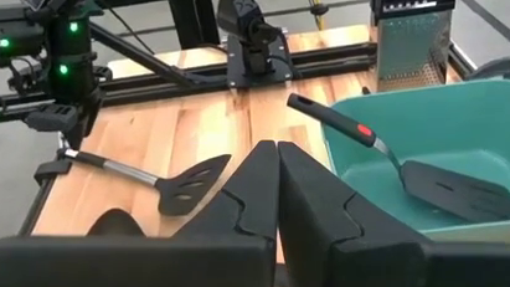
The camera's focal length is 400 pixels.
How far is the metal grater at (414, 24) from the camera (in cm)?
59.7
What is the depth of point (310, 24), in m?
2.827
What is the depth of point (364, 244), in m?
0.057
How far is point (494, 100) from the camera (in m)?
0.525
